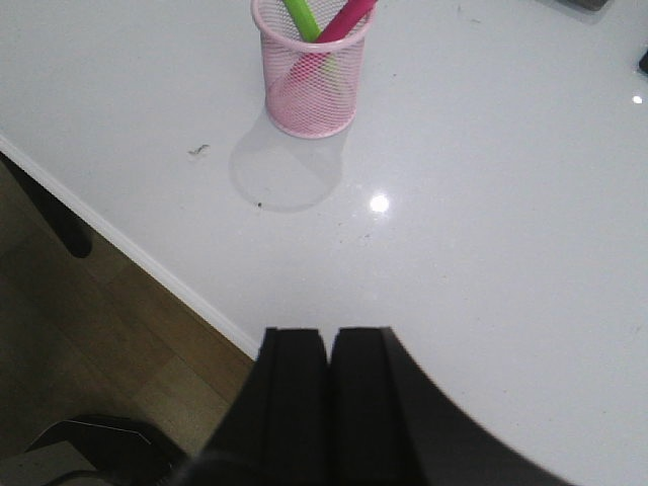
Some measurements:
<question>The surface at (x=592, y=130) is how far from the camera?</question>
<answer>44.2 centimetres or so.</answer>
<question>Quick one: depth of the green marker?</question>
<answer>It's about 37.4 centimetres away.</answer>
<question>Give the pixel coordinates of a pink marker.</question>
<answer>(x=346, y=18)</answer>
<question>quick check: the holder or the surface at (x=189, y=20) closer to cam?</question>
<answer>The holder is closer to the camera.</answer>
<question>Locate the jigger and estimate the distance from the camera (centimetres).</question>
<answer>I can't spot any jigger.</answer>
